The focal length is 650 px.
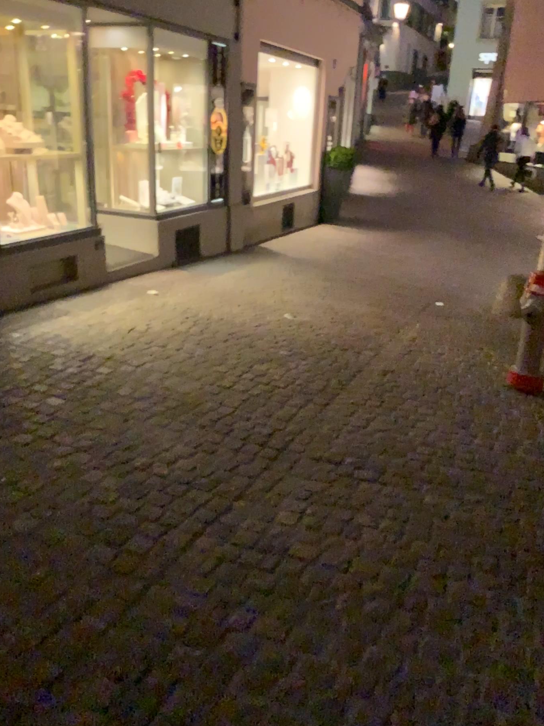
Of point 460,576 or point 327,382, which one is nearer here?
point 460,576

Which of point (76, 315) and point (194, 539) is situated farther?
point (76, 315)

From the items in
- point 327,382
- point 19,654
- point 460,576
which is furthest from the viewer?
point 327,382

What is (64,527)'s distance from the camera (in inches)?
93.6

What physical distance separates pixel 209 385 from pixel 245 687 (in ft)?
7.66

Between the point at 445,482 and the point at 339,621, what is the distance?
1141 mm

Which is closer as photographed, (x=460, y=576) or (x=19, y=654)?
(x=19, y=654)

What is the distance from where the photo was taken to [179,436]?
3.22 m

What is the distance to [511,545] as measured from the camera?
2.43m

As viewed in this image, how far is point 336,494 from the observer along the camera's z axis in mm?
2797

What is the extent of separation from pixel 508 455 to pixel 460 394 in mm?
865

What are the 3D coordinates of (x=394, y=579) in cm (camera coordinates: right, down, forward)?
(42, 73, 220)

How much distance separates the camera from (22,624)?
6.24ft

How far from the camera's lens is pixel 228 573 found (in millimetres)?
2205

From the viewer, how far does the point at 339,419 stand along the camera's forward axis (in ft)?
11.8

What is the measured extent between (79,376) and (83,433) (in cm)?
78

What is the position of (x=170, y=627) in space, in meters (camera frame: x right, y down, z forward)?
(-0.30, 0.79, 1.93)

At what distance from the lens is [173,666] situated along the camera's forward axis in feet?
5.87

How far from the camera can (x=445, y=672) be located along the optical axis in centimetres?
179

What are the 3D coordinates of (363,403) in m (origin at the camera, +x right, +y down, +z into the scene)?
(0.55, 0.24, 3.85)

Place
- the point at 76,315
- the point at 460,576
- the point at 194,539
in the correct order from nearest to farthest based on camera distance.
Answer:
1. the point at 460,576
2. the point at 194,539
3. the point at 76,315

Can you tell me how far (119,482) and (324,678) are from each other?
130 centimetres

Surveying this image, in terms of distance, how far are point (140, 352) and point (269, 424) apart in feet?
4.30
